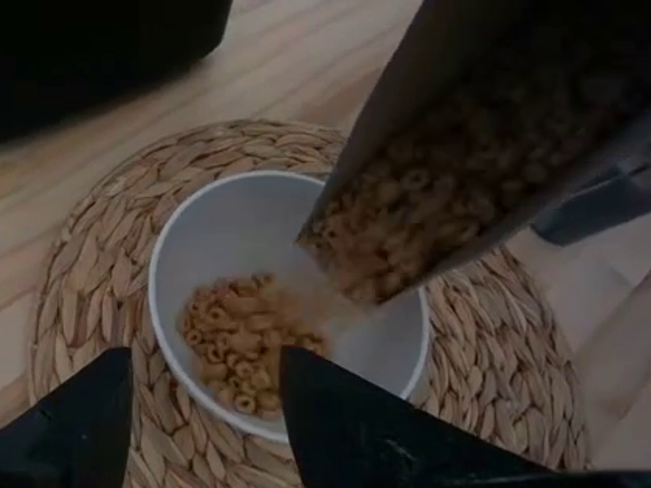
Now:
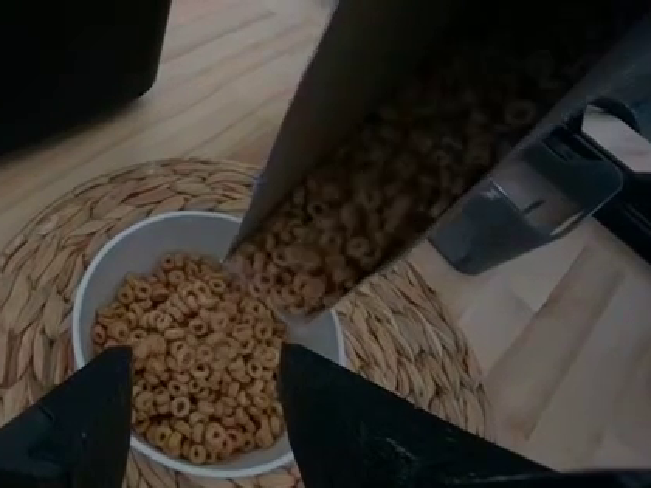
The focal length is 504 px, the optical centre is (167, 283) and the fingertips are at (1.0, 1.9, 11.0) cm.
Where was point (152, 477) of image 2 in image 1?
[220, 441]
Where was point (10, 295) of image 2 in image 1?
[78, 256]
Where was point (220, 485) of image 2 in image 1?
[286, 452]
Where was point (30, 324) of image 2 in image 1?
[98, 285]
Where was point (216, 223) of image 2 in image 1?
[293, 184]
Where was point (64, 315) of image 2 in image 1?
[132, 277]
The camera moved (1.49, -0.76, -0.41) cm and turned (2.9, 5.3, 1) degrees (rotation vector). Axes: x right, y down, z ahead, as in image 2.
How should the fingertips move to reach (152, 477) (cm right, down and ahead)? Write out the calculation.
In image 1: (220, 441)
Lens distortion: small
With the camera's turn undone = (220, 441) rotated by (-2.9, -5.3, -1) degrees = (177, 468)
Parallax in x = 177 - 152 = 25 px
Pixels from centre = 177 - 167 = 10 px
Depth = (focal length * move right - pixels from centre * move ahead) / parallax = (504 * 1.49 - 10 * (-0.41)) / 25 = (750.96 - (-4.1)) / 25 = 755.06 / 25 = 30.2 cm
Right of the camera = (x - centre x) * depth / focal length = (152 - 167) * 30.2 / 504 = -0.9 cm
Down from the camera = (y - centre y) * depth / focal length = (477 - 283) * 30.2 / 504 = 11.6 cm
Offset = (right, down, depth) - fingertips = (-0.9, 11.6, 30.2) - (1.0, 1.9, 11.0) = (-1.9, 9.7, 19.2) cm
Would the fingertips close on that exact spot? no
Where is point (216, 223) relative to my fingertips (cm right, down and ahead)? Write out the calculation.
In image 1: (293, 184)
Lens distortion: small
With the camera's turn undone = (293, 184) rotated by (-2.9, -5.3, -1) degrees = (242, 210)
Parallax in x = 242 - 216 = 26 px
Pixels from centre = 242 - 167 = 75 px
Depth = (focal length * move right - pixels from centre * move ahead) / parallax = (504 * 1.49 - 75 * (-0.41)) / 26 = (750.96 - (-30.75)) / 26 = 781.71 / 26 = 30.1 cm
Right of the camera = (x - centre x) * depth / focal length = (216 - 167) * 30.1 / 504 = 2.9 cm
Down from the camera = (y - centre y) * depth / focal length = (223 - 283) * 30.1 / 504 = -3.6 cm
Offset = (right, down, depth) - fingertips = (2.9, -3.6, 30.1) - (1.0, 1.9, 11.0) = (1.9, -5.5, 19.1) cm
Would the fingertips close on that exact spot? no
